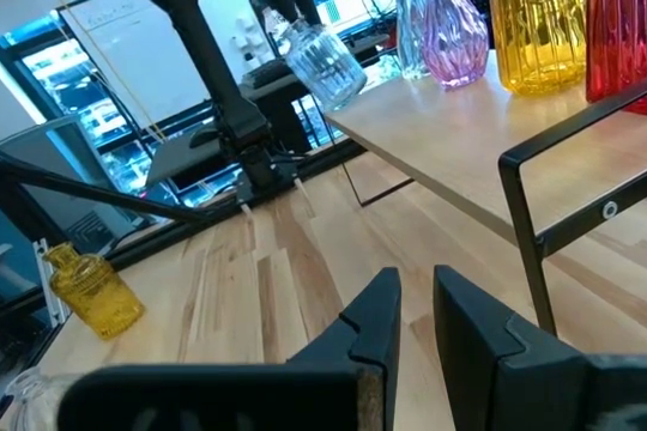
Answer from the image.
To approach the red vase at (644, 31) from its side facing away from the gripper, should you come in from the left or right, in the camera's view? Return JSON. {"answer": "right"}
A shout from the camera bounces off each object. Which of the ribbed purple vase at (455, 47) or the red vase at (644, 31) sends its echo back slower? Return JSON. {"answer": "the ribbed purple vase"}
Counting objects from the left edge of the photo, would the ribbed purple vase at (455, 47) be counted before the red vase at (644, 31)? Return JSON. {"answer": "yes"}
